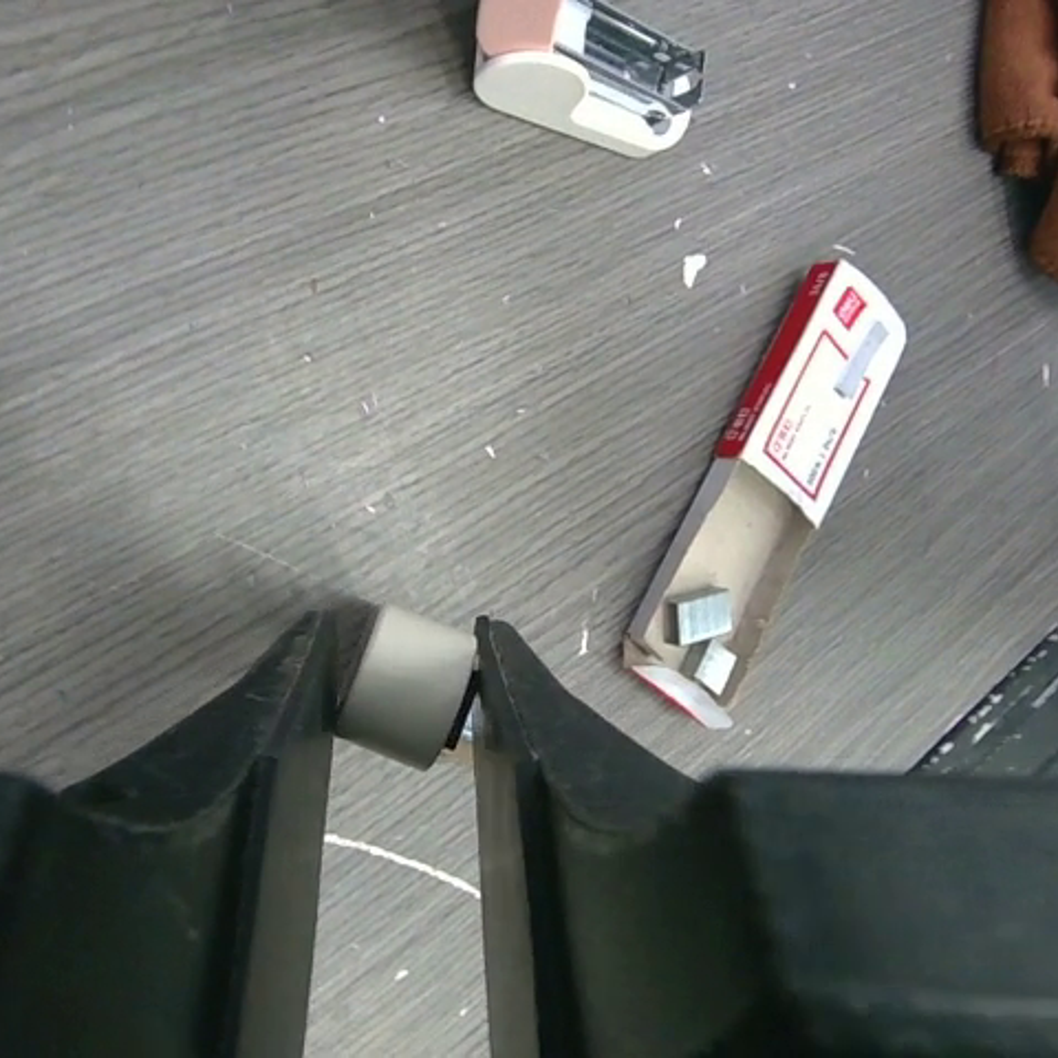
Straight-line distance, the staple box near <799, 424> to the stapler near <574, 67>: 12 centimetres.
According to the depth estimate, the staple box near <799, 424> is 24 centimetres from the camera.
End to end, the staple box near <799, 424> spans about 13 centimetres.
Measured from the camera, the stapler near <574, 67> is 18 centimetres away.
